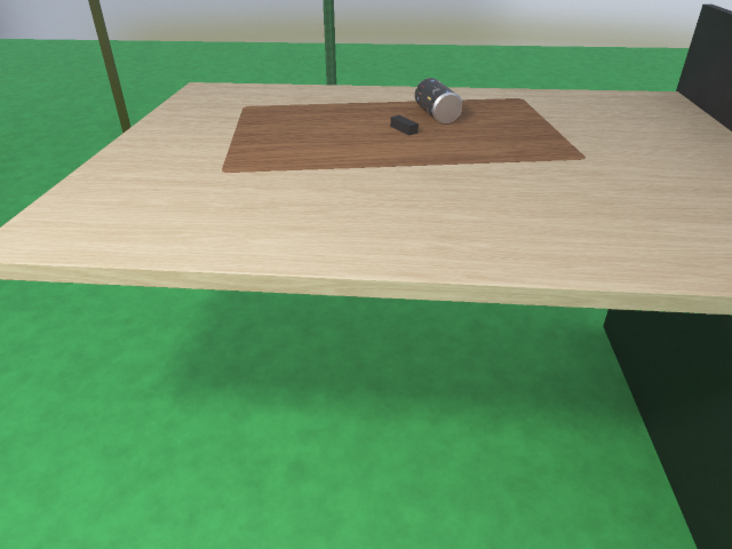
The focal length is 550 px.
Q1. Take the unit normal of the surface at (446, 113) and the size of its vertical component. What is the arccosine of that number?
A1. Roughly 90°

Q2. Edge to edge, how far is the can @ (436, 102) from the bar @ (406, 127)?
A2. Roughly 50 millimeters

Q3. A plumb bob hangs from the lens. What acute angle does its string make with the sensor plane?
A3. Roughly 34°

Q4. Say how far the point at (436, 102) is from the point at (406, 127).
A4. Roughly 84 millimeters

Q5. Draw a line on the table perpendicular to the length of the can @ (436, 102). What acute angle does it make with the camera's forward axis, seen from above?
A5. Roughly 76°

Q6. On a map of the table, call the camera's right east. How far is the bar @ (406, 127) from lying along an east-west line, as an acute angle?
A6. Roughly 57°

